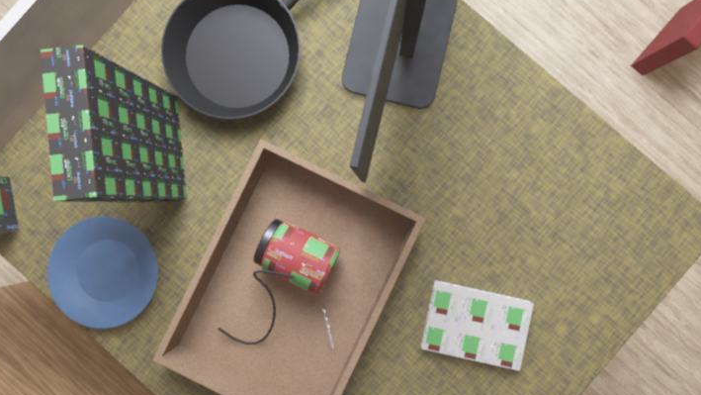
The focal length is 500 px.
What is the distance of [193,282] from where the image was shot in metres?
0.826

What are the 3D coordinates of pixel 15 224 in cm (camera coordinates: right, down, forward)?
(-59.6, 4.7, 91.4)

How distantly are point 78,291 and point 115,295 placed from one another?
0.065 metres

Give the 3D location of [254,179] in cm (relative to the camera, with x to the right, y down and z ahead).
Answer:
(-16.4, -3.1, 86.2)

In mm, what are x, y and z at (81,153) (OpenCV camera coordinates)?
(-326, -53, 619)

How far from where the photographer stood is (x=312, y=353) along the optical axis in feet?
2.903

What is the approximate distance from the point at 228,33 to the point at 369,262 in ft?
1.581

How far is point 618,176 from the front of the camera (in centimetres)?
86.2

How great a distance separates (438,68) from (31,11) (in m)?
0.670

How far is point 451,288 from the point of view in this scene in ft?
2.811

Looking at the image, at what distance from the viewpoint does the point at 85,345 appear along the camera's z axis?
1360mm

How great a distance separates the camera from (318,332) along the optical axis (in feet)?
2.903

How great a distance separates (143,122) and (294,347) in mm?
451

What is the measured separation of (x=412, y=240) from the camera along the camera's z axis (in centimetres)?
80.6

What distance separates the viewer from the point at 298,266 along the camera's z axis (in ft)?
2.622

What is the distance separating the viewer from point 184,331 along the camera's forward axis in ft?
2.915
